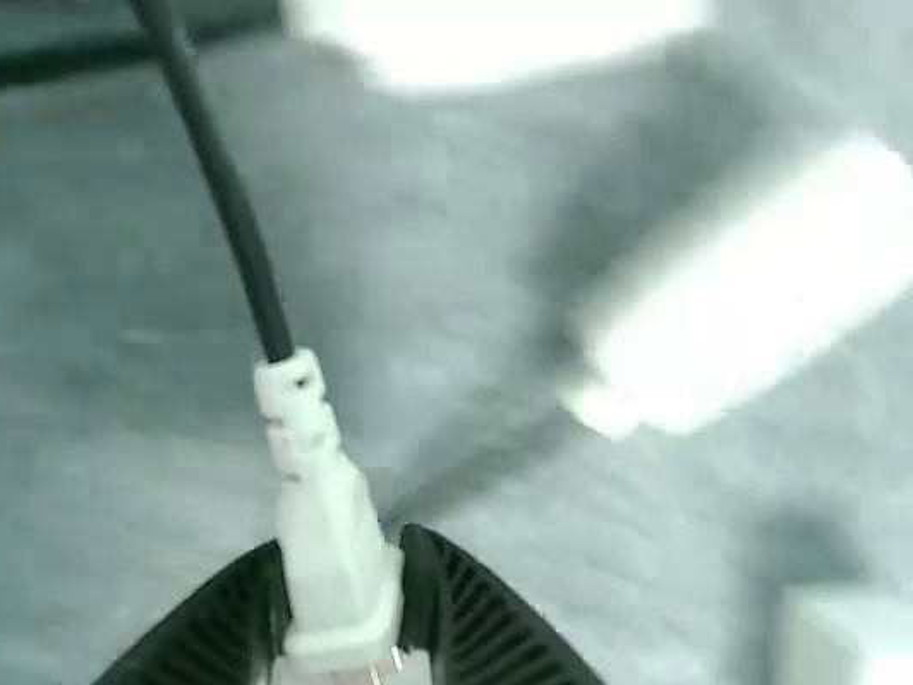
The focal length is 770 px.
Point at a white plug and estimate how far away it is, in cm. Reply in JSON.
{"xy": [862, 651], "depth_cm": 13.5}
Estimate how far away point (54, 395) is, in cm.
14.2
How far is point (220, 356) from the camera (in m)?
0.14
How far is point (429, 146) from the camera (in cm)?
13.5
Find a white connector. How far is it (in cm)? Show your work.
Pixel: (344, 574)
Endpoints: (280, 547), (381, 535)
Size in the image = sqrt((381 - 280)**2 + (547 - 535)**2) = 102 px
True size ~ 1.5 cm
Depth = focal length * true size / size in the image = 770 * 1.5 / 102 = 11.3 cm
